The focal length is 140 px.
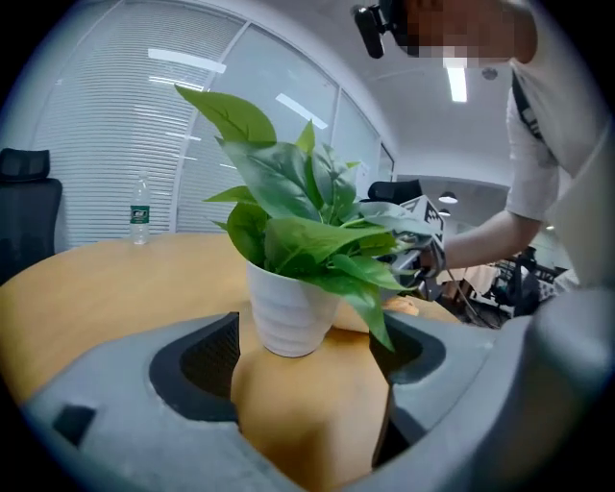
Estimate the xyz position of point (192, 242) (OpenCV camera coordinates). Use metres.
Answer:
(-0.417, -0.004, 0.443)

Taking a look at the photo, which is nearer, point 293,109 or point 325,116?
point 293,109

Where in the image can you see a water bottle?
[140, 213]

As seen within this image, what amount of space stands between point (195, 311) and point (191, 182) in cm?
78.6

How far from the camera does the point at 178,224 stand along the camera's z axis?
24.44 inches

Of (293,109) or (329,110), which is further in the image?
(329,110)

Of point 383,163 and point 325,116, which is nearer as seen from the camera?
point 325,116

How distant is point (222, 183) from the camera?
735 millimetres

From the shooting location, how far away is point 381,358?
0.081 m

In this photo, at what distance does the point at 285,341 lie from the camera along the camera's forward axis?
0.396 feet

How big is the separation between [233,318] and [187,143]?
3.079 feet

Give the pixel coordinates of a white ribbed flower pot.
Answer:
(288, 309)

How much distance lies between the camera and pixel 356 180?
1654 millimetres

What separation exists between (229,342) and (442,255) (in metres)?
0.265

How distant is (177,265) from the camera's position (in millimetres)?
257

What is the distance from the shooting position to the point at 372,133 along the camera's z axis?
174.4cm

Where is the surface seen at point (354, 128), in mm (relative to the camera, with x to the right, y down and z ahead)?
(548, -1385, 1425)

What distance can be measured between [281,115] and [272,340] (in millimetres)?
1261

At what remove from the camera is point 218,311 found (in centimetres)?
16.9
